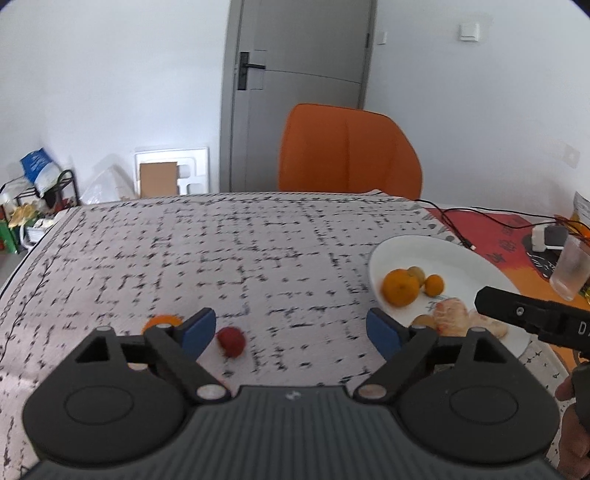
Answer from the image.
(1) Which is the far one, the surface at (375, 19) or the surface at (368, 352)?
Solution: surface at (375, 19)
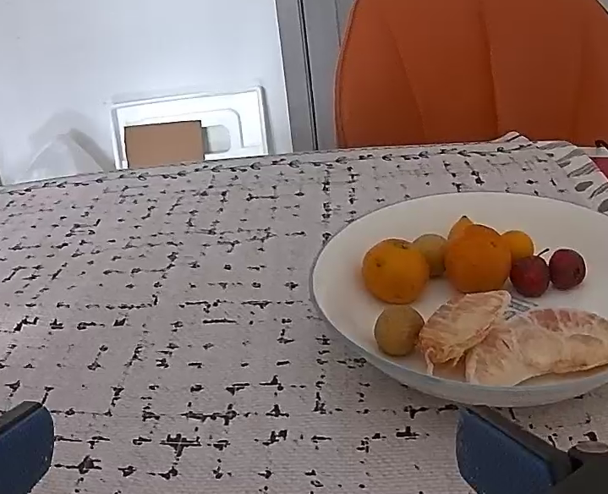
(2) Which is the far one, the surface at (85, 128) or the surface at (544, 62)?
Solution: surface at (85, 128)
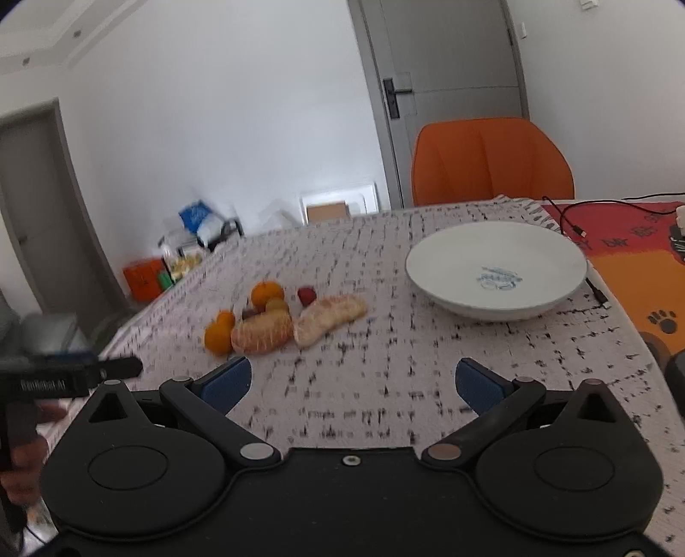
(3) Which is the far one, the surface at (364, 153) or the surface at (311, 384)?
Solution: surface at (364, 153)
